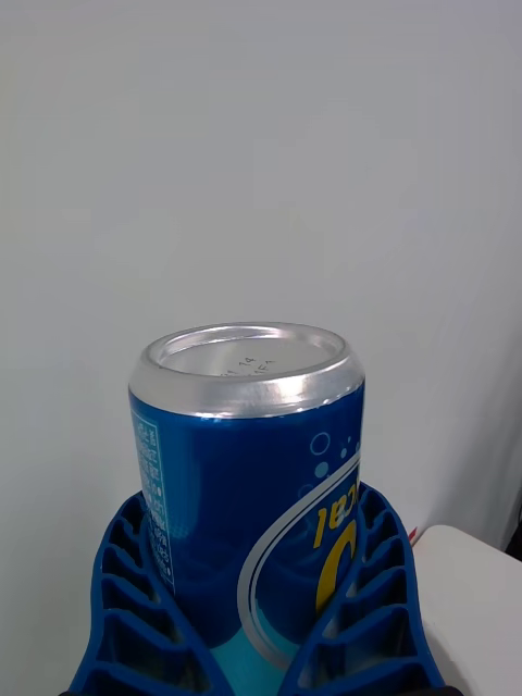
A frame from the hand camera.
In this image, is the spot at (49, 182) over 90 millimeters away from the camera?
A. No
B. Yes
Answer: B
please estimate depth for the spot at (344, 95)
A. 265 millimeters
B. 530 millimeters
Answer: A
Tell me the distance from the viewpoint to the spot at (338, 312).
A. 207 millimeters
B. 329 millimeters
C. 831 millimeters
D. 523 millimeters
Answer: B
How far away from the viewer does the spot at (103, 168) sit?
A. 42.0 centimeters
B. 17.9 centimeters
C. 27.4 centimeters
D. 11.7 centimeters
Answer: B
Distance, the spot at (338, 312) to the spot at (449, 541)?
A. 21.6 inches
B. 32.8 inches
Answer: A
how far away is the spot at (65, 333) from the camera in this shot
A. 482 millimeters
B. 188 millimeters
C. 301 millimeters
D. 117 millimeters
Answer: B
